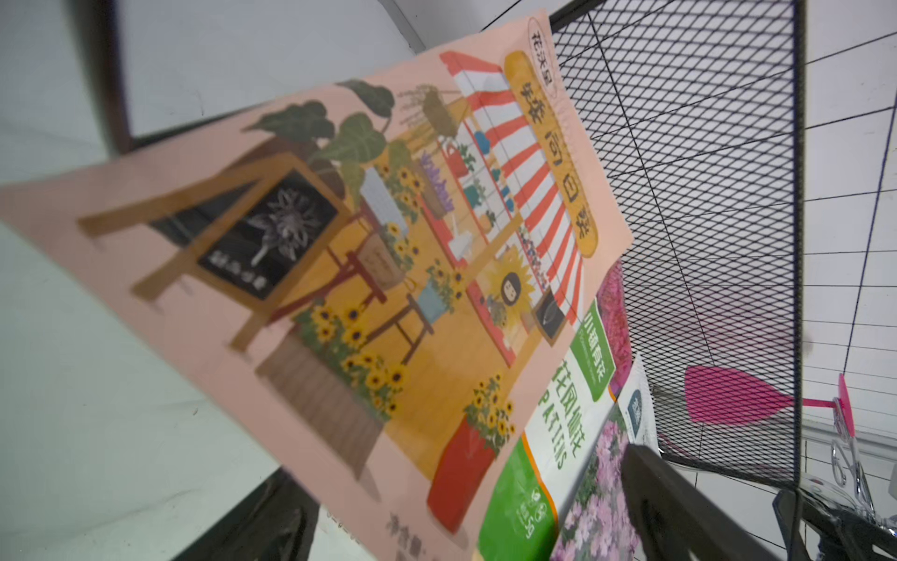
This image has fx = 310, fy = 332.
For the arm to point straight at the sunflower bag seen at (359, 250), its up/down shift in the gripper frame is 6 centimeters up.
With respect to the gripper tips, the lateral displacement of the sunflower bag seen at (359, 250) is 2 centimeters left.
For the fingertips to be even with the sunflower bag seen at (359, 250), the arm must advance 1 centimeter.
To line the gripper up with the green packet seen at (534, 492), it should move 3 centimeters right and 4 centimeters down.
